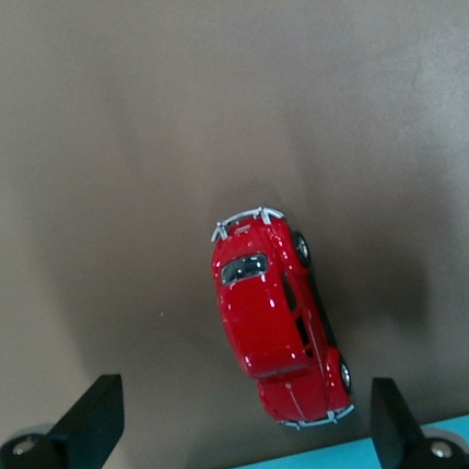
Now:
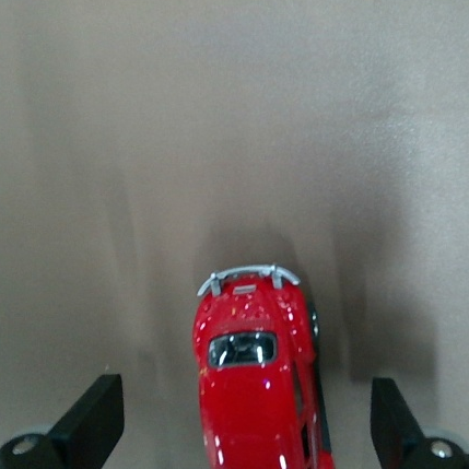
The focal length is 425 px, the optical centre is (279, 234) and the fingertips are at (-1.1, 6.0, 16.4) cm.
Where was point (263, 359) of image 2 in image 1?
[258, 273]
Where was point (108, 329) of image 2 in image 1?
[159, 286]
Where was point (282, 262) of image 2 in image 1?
[269, 205]
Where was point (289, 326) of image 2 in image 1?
[278, 248]
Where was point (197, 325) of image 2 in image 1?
[213, 262]
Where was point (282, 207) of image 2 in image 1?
[262, 163]
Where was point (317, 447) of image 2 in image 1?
[318, 339]
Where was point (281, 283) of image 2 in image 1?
[269, 220]
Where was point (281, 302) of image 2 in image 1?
[270, 232]
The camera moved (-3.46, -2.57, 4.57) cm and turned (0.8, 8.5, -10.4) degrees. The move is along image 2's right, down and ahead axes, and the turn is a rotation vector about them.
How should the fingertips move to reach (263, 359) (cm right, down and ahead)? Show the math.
Same point in image 1: (258, 273)
Lens distortion: small
Corrected for the turn = (258, 273) rotated by (-0.8, -8.5, 10.4) degrees = (187, 269)
Parallax in y = 269 − 359 = -90 px
Pixels from centre = 269 − 234 = 35 px
Depth = (focal length × move down − pixels from centre × move ahead) ÷ parallax = (425 × (-2.57) − 35 × 4.57) ÷ (-90) = (-1092.25 − 159.95) ÷ (-90) = -1252.2 ÷ (-90) = 13.9 cm
Right of the camera = (x − centre x) × depth ÷ focal length = (263 − 279) × 13.9 ÷ 425 = -0.5 cm
Down from the camera = (y − centre y) × depth ÷ focal length = (359 − 234) × 13.9 ÷ 425 = 4.1 cm
From the fingertips = (right, down, depth) − fingertips = (-0.5, 4.1, 13.9) − (-1.1, 6.0, 16.4) = (0.6, -1.9, -2.5) cm
Between the fingers? no
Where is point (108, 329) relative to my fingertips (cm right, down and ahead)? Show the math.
Same point in image 1: (159, 286)
Lens distortion: small
Corrected for the turn = (159, 286) rotated by (-0.8, -8.5, 10.4) degrees = (79, 265)
Parallax in y = 265 − 329 = -64 px
Pixels from centre = 265 − 234 = 31 px
Depth = (focal length × move down − pixels from centre × move ahead) ÷ parallax = (425 × (-2.57) − 31 × 4.57) ÷ (-64) = (-1092.25 − 141.67) ÷ (-64) = -1233.92 ÷ (-64) = 19.3 cm
Right of the camera = (x − centre x) × depth ÷ focal length = (108 − 279) × 19.3 ÷ 425 = -7.8 cm
Down from the camera = (y − centre y) × depth ÷ focal length = (329 − 234) × 19.3 ÷ 425 = 4.3 cm
From the fingertips = (right, down, depth) − fingertips = (-7.8, 4.3, 19.3) − (-1.1, 6.0, 16.4) = (-6.7, -1.7, 2.9) cm
Between the fingers? no
